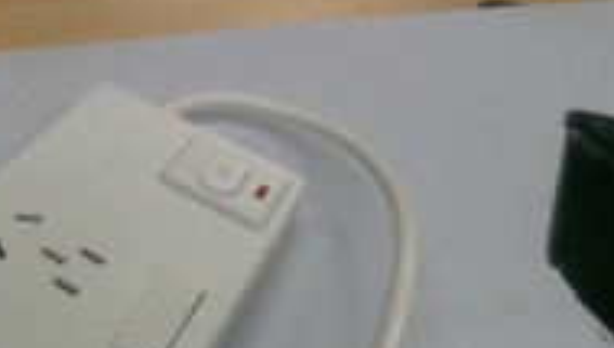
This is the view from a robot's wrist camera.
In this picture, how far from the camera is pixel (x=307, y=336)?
approximately 0.232m

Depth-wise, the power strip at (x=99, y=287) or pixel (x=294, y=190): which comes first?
the power strip at (x=99, y=287)

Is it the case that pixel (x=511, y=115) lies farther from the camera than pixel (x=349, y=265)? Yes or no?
yes

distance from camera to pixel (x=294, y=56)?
approximately 0.339m

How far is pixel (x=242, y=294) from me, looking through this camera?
approximately 0.207m

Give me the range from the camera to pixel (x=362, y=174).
approximately 0.294m

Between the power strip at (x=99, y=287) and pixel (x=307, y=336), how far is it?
approximately 0.072m

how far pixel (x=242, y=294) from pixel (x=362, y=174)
approximately 0.102m

